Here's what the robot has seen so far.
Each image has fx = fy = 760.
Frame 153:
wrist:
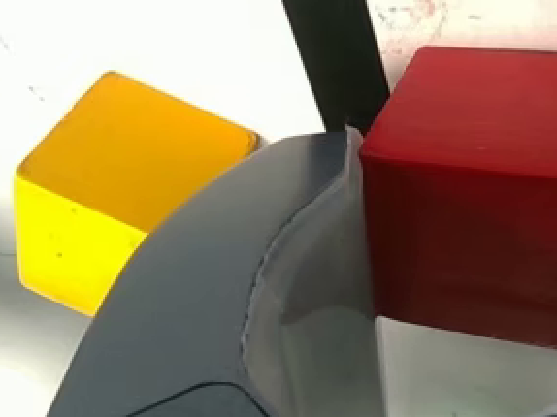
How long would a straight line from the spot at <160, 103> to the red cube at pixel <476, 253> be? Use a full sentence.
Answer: The estimated distance from the red cube at pixel <476, 253> to the spot at <160, 103> is 3.7 in.
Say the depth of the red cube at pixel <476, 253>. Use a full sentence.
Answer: The camera sees the red cube at pixel <476, 253> at a depth of 4.7 in.
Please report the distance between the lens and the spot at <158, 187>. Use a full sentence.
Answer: Looking through the camera, the spot at <158, 187> is about 6.7 in away.
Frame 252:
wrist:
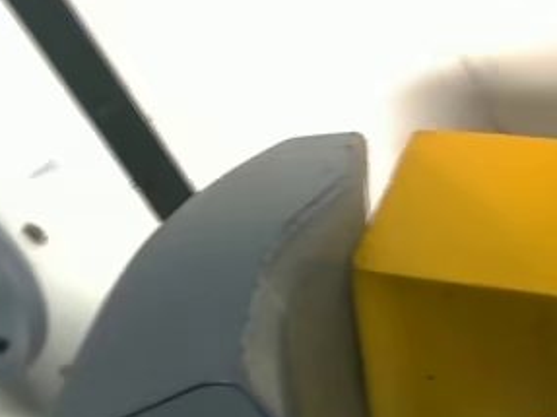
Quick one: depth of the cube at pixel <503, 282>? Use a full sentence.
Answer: The cube at pixel <503, 282> has a depth from the camera of 3.9 in.
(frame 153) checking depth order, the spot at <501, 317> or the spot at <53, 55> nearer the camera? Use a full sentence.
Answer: Of the two, the spot at <501, 317> and the spot at <53, 55>, the one nearest the camera is the spot at <501, 317>.
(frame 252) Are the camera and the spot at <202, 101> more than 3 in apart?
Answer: Yes.
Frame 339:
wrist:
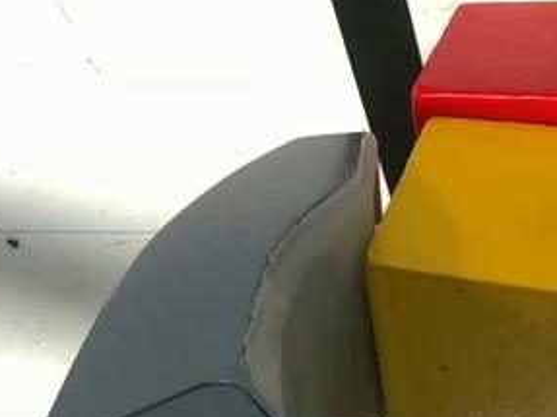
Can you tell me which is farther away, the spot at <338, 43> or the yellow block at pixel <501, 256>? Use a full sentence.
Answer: Measured from the camera, the farther of the spot at <338, 43> and the yellow block at pixel <501, 256> is the spot at <338, 43>.
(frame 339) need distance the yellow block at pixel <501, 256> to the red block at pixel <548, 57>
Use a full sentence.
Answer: The estimated distance from the red block at pixel <548, 57> to the yellow block at pixel <501, 256> is 2.0 in.
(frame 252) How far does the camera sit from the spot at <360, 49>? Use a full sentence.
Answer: The spot at <360, 49> has a depth from the camera of 7.2 in.
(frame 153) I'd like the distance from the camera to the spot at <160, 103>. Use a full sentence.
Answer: The spot at <160, 103> sits 7.2 in from the camera.
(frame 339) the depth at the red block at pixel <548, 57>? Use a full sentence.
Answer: The distance between the camera and the red block at pixel <548, 57> comes out to 5.3 in.
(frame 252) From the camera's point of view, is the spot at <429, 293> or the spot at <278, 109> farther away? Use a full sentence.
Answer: Between the spot at <278, 109> and the spot at <429, 293>, the greater distance from the camera belongs to the spot at <278, 109>.
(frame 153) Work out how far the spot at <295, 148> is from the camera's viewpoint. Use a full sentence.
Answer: The distance between the lens and the spot at <295, 148> is 4.5 in.
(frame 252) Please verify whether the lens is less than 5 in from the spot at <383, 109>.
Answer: No.
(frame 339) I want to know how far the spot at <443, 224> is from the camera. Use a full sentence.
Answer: The distance between the camera and the spot at <443, 224> comes out to 4.4 in.
